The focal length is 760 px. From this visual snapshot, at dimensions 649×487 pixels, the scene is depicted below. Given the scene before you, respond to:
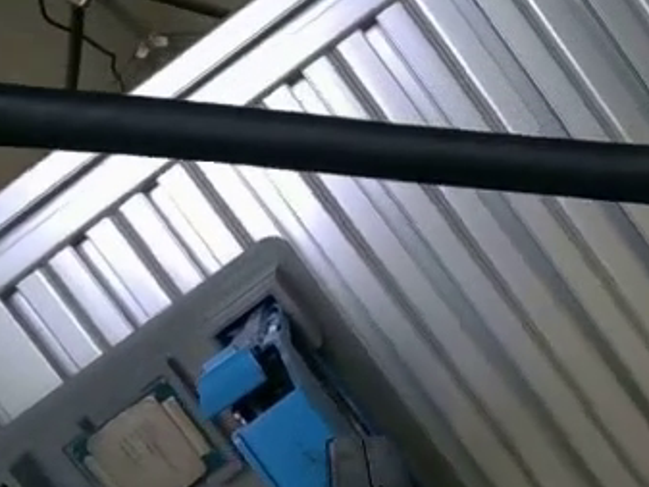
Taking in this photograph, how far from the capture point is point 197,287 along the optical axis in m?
0.335

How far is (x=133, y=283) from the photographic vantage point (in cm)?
33.8

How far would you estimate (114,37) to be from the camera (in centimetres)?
110.2

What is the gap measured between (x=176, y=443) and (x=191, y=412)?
1.4 centimetres

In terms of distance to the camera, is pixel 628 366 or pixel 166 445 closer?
pixel 166 445

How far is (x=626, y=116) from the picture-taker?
342mm

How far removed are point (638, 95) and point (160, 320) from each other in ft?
0.772

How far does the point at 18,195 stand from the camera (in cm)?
33.5

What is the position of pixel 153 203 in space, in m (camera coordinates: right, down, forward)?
(-0.077, -0.018, 0.339)

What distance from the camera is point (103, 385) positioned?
1.088 feet

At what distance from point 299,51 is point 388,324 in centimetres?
12.8

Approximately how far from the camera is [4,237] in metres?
0.338

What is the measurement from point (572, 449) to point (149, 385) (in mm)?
194

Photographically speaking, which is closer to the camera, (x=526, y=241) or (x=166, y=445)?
(x=166, y=445)

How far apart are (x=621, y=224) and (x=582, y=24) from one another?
0.299ft

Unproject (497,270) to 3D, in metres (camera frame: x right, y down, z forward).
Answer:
(0.078, 0.012, 0.342)

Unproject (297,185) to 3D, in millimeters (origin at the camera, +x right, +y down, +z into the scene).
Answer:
(-12, -26, 339)

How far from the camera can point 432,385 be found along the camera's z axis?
0.343 m

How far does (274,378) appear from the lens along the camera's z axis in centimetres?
19.1

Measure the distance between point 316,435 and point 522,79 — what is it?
8.73 inches
